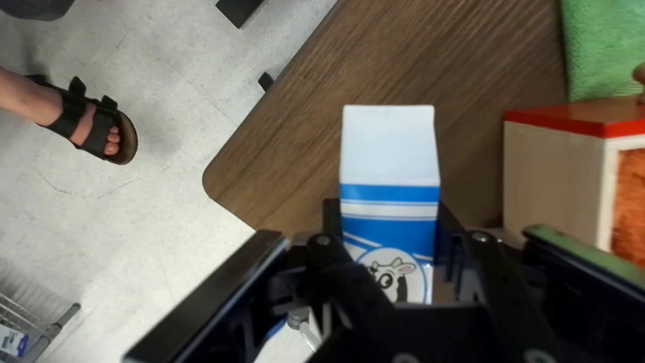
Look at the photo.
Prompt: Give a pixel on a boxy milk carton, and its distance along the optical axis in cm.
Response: (390, 201), 15.1 cm

